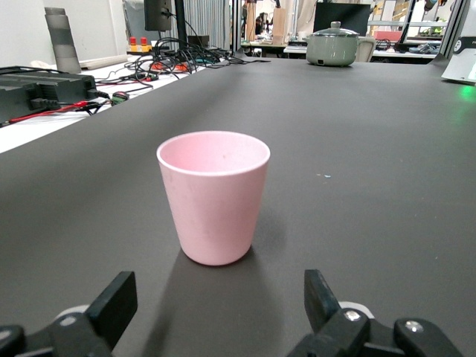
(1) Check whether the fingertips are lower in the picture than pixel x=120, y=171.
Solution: Yep.
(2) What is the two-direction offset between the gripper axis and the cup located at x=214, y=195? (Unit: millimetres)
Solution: Shift 5 mm left and 53 mm up.
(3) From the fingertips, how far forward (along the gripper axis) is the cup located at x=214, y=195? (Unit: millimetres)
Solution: Looks like 13 mm.
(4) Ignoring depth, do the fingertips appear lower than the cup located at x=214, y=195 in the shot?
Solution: Yep.
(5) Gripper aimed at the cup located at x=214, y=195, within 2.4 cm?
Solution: nope
